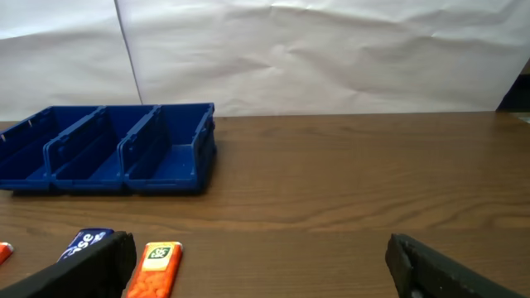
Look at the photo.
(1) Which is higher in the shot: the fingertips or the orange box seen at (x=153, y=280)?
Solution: the fingertips
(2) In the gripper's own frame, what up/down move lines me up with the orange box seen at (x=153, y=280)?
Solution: 14.9 cm down
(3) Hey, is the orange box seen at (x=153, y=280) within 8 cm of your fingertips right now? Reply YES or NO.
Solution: NO
